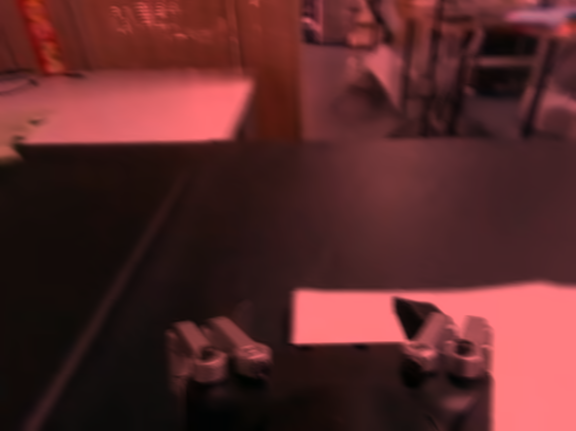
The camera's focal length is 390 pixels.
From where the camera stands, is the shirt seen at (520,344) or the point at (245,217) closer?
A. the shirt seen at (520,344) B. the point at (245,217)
A. the shirt seen at (520,344)
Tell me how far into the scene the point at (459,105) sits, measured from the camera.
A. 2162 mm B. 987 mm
A. 2162 mm
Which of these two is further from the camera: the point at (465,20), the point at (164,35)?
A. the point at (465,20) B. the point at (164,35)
A. the point at (465,20)
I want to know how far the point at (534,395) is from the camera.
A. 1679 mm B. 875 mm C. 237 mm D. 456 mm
C. 237 mm
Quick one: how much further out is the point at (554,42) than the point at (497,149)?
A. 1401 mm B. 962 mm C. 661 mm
A. 1401 mm
